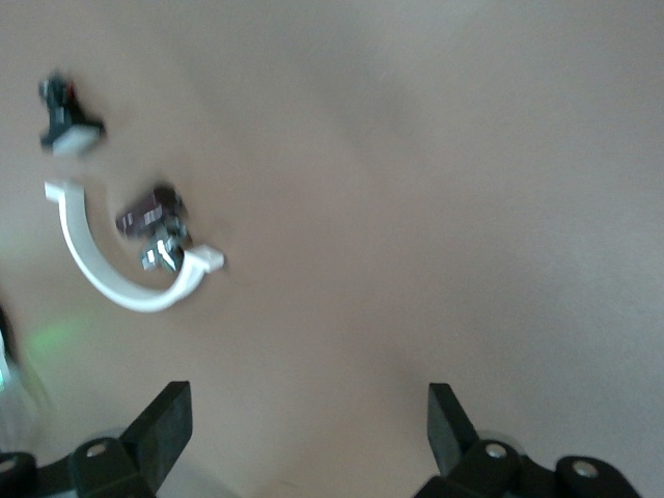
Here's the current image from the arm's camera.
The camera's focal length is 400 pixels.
Prompt: Operator check: the small dark clip near (156, 212) left or right of TCP?
Response: Should be left.

Prompt: In the direction the fingers point, how far is the small dark clip near (156, 212) ahead of the jaws? Round it.
Response: 0.20 m from the fingertips.

Prompt: As the gripper's camera sees it, which way, up or down, to aim at the small dark clip near (156, 212)?
Response: The gripper should go up.

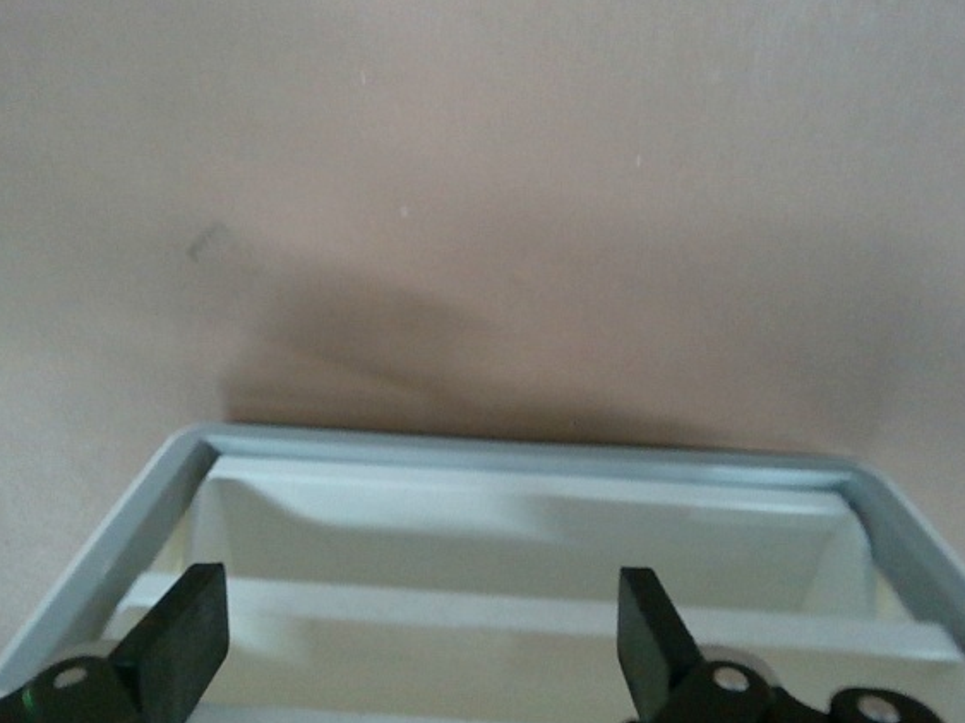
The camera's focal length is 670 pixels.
Prompt: Operator check: the drawer fronts near (511, 612) left or right of TCP?
Response: Should be right.

Prompt: In the direction the fingers point, how far is the drawer fronts near (511, 612) ahead of the jaws? Round it.
Response: 0.03 m from the fingertips.

Prompt: As the gripper's camera sees it, which way, up or down, to aim at the drawer fronts near (511, 612)?
Response: The gripper should go down.

